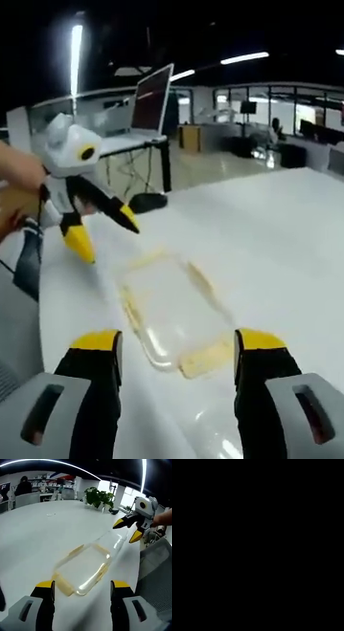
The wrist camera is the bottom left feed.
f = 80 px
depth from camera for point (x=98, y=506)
Roughly 31.6 in from the viewpoint.
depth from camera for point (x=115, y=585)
Roughly 3.3 in from the viewpoint.
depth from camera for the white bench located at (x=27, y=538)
Roughly 9.6 in from the viewpoint.
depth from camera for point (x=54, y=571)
Roughly 7.0 in from the viewpoint.
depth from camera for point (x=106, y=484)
Roughly 167.7 in from the viewpoint.
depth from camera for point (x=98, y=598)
Roughly 5.8 in from the viewpoint.
